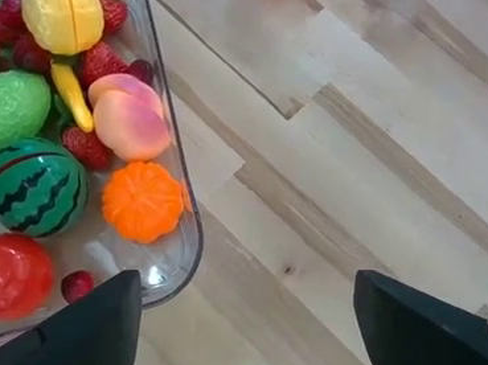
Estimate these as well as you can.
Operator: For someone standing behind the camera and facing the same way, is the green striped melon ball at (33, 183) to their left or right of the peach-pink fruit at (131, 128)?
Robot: Left.
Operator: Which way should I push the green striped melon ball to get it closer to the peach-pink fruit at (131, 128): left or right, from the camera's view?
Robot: Right.
